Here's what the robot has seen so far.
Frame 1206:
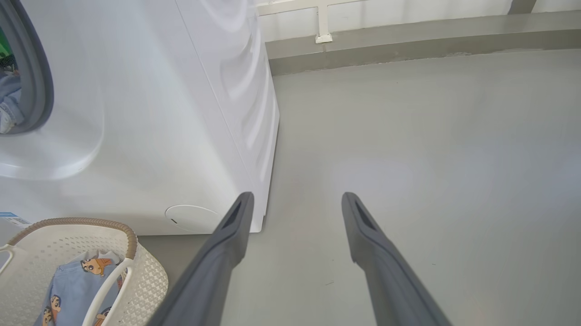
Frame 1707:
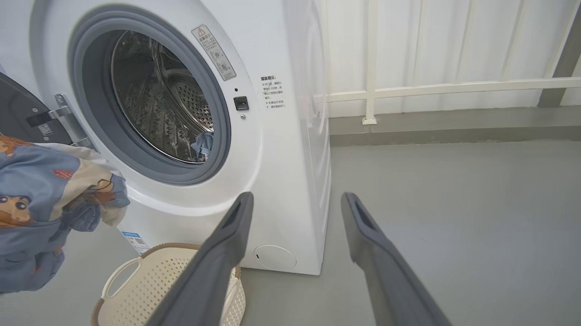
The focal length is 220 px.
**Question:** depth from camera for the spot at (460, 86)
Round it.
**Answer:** 94 cm

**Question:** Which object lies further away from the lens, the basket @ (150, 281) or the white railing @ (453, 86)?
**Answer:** the white railing

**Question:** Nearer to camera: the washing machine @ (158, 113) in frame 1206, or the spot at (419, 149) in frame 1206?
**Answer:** the washing machine @ (158, 113) in frame 1206

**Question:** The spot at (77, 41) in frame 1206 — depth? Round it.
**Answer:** 19 cm

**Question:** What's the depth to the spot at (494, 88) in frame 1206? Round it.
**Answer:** 62 cm

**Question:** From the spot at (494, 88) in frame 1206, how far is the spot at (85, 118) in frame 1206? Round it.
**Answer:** 93 cm

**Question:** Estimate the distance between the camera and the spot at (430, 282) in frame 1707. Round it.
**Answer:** 48 cm

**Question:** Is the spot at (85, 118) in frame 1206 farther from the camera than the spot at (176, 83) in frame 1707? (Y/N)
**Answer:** N

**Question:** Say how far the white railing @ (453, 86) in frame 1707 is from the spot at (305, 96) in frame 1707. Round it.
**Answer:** 93 cm

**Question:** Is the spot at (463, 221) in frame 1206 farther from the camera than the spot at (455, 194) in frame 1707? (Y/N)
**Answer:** N

